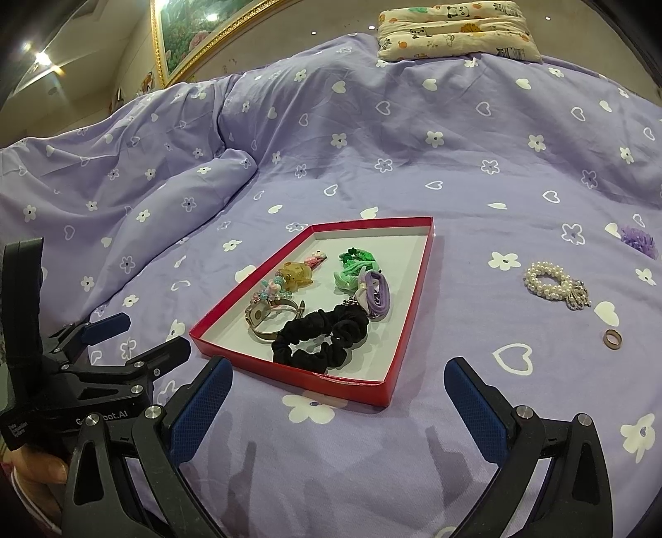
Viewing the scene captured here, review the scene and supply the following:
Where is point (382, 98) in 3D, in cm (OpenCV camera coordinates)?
(11.1, -44.9, 48.9)

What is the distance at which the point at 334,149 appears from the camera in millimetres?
593

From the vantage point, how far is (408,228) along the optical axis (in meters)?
0.373

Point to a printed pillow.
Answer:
(454,29)

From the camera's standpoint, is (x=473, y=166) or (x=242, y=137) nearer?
(x=473, y=166)

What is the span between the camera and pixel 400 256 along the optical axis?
32.8 cm

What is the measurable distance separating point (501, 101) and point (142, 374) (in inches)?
28.68

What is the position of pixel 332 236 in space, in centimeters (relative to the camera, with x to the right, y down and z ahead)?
(-0.6, -8.1, 43.5)

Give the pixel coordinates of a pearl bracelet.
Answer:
(552, 284)

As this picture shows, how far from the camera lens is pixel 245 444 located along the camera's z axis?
13.6cm

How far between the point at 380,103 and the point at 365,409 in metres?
0.627

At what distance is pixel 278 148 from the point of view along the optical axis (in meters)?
0.703

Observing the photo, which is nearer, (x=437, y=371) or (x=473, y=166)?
(x=437, y=371)

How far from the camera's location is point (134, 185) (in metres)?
0.589

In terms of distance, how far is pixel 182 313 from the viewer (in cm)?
32.7

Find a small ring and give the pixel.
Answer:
(612, 339)

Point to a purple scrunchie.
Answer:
(639, 239)

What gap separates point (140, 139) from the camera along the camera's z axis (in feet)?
1.890

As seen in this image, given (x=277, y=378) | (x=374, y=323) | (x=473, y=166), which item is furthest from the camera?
(x=473, y=166)

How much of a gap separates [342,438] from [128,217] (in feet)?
2.614

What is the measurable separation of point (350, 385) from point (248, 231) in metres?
0.476
